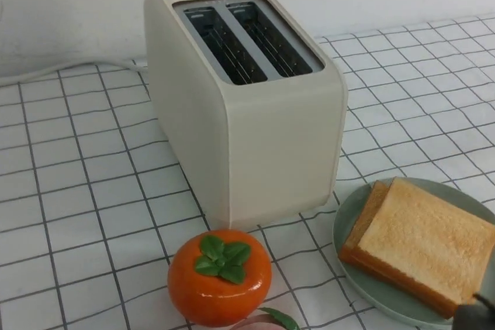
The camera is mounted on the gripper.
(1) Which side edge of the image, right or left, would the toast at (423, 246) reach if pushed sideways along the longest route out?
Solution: left
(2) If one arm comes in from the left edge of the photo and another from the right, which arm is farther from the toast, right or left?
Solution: left
